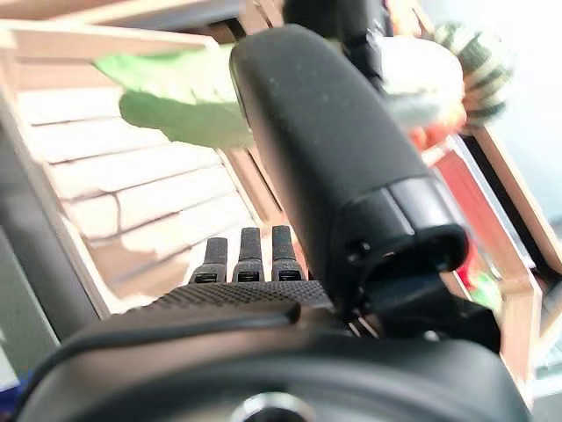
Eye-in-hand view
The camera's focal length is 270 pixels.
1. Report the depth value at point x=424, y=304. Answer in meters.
0.055 meters
